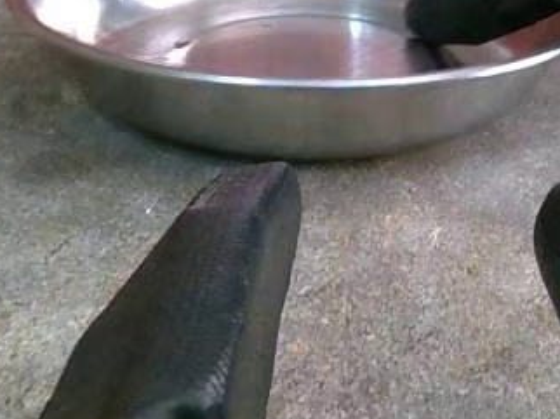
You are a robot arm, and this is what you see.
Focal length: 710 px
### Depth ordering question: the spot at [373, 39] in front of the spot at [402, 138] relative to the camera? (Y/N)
N

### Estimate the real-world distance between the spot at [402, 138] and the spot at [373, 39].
That's roughly 0.088 meters.

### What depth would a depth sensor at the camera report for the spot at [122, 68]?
The spot at [122, 68] sits about 0.155 meters away.

